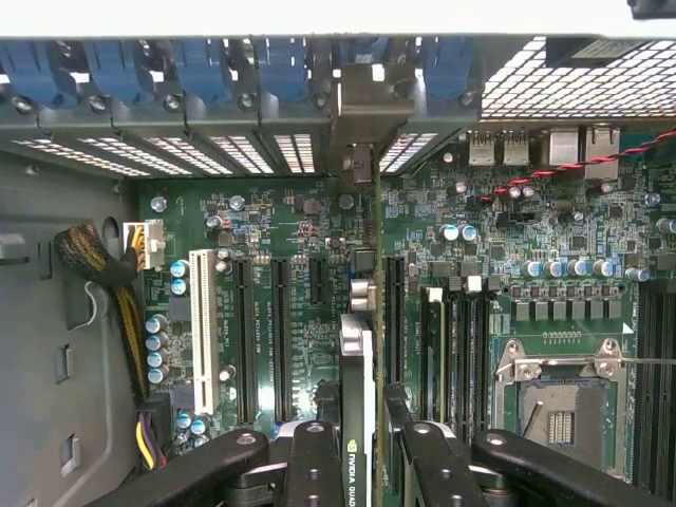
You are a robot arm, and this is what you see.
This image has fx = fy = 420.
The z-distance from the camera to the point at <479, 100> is 11.7 centimeters.
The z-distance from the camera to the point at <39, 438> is 15.4 centimeters.
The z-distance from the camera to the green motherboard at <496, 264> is 22.9 centimeters.
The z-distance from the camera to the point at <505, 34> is 7.5 centimeters.
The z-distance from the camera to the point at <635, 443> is 23.7 centimeters.
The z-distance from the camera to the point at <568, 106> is 17.0 centimeters.
